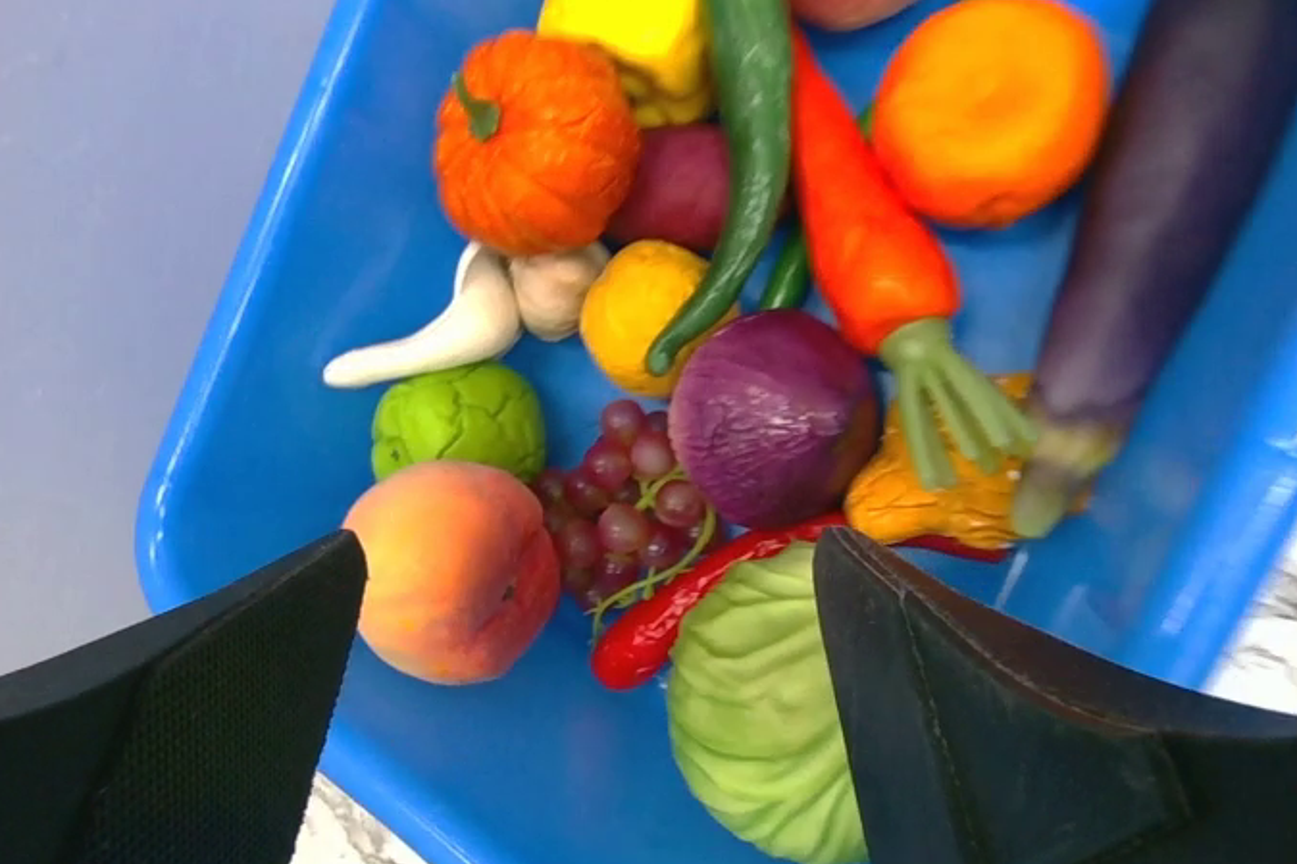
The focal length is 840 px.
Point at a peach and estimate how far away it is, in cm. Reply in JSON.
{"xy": [460, 599], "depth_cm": 26.8}
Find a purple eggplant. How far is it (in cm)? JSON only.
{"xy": [1219, 66], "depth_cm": 24.1}
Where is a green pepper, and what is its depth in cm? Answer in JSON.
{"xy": [749, 12], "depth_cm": 27.5}
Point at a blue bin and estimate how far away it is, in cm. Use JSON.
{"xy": [516, 772], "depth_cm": 27.1}
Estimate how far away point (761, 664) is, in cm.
24.3
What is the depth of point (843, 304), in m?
0.277
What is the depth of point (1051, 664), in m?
0.085
